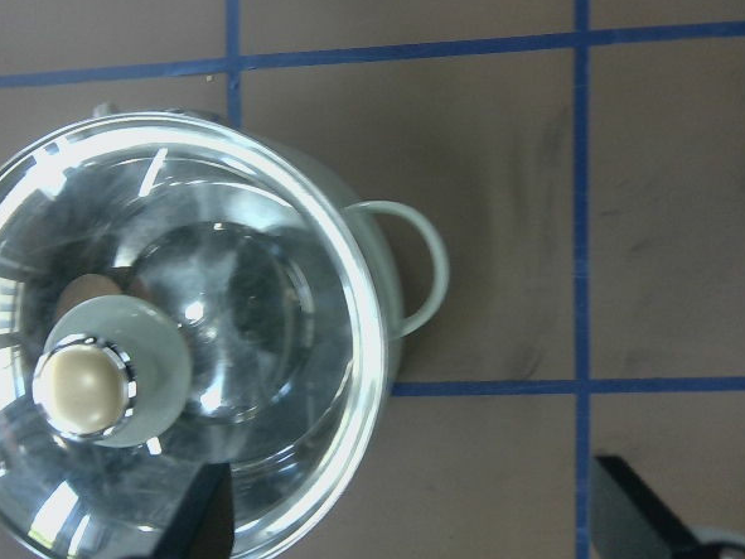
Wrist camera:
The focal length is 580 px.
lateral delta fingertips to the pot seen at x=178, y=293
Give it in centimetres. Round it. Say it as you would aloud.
Left: twelve centimetres.

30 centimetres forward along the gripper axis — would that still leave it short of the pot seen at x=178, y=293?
No.

